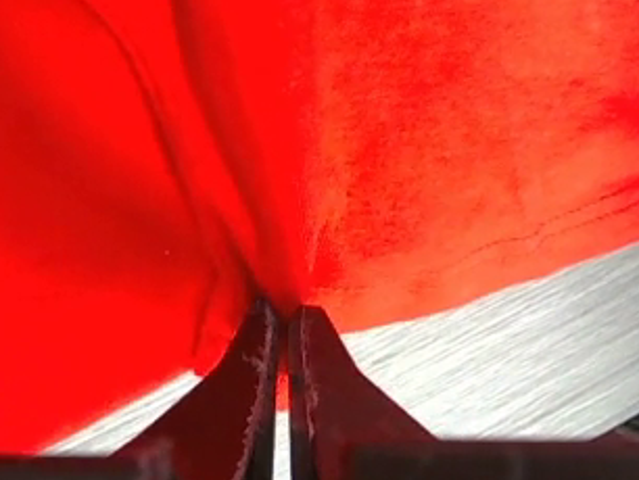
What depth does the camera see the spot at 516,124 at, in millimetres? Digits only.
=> 152
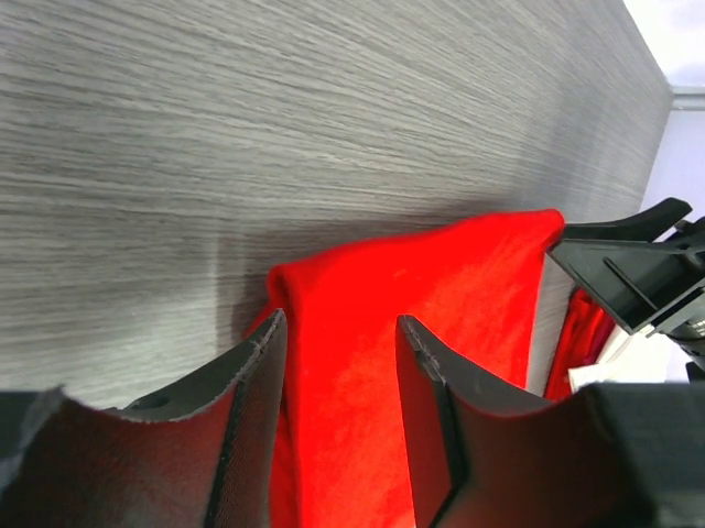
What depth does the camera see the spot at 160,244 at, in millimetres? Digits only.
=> 145
